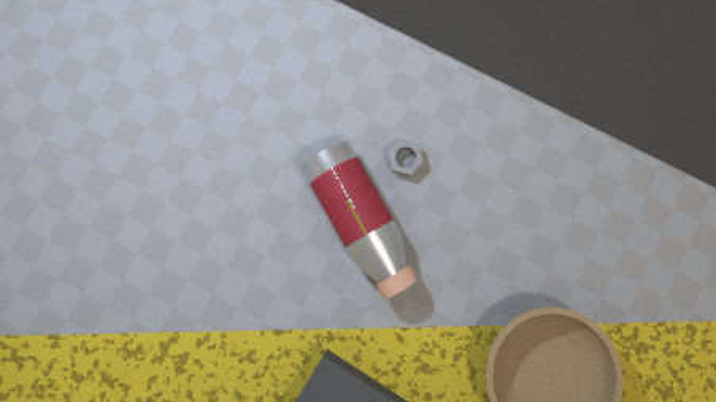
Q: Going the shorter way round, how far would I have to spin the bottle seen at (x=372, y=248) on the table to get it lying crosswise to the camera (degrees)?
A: approx. 60 deg
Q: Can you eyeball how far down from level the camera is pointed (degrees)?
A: approx. 85 deg
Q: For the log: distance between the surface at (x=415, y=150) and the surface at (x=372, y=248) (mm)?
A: approx. 89mm
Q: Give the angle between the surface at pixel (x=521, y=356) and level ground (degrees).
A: approx. 1 deg
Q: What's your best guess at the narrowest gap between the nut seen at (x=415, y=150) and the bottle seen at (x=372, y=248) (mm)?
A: approx. 20mm
